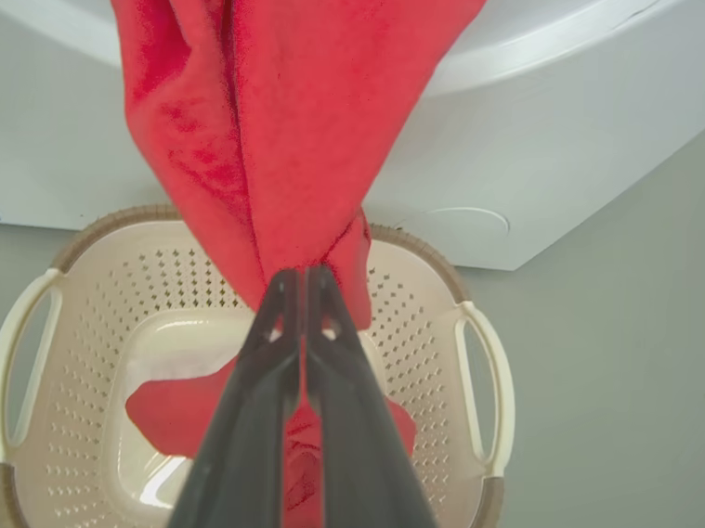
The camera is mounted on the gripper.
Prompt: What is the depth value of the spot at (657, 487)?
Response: It's roughly 47.8cm from the lens.

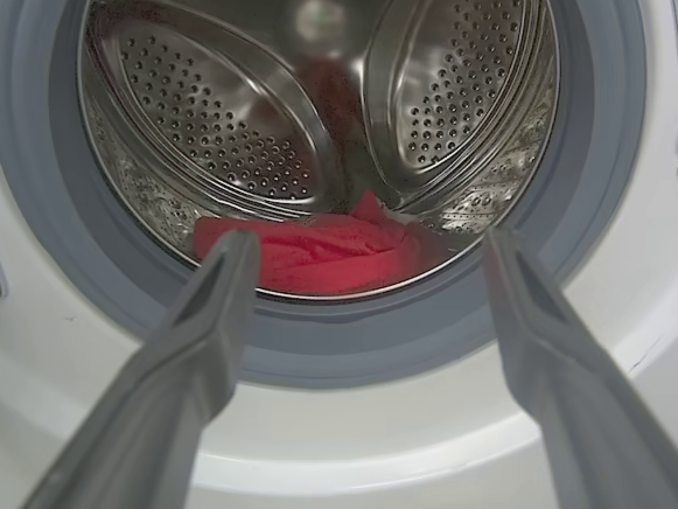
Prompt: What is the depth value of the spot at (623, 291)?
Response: It's roughly 35.5cm from the lens.

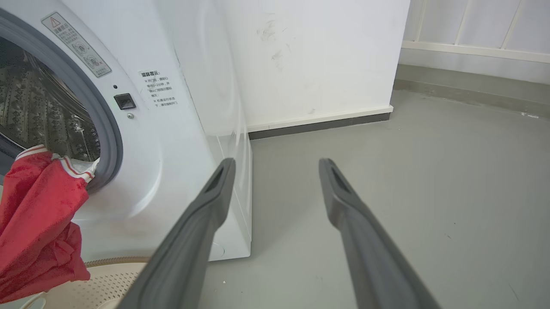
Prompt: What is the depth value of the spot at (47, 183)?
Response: It's roughly 33.8cm from the lens.

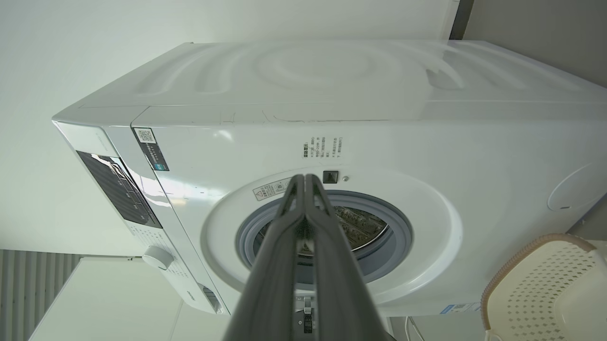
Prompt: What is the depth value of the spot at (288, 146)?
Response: It's roughly 28.5cm from the lens.

